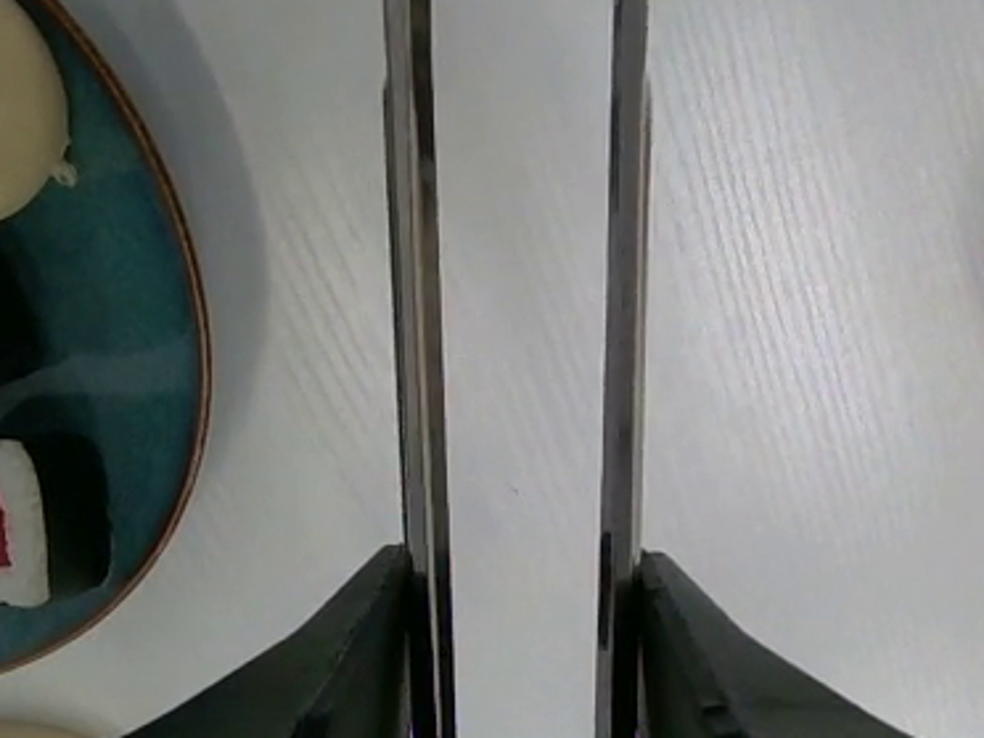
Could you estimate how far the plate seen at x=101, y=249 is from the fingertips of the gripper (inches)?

6.0 in

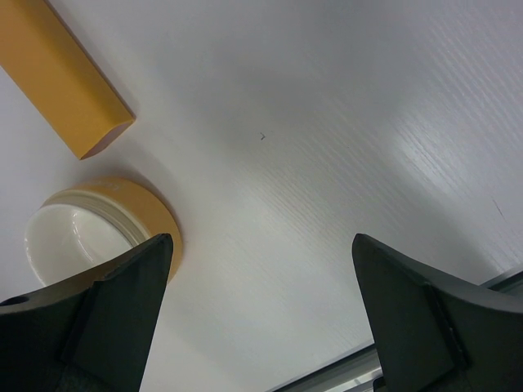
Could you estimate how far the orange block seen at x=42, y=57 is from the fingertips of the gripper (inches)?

7.8 in

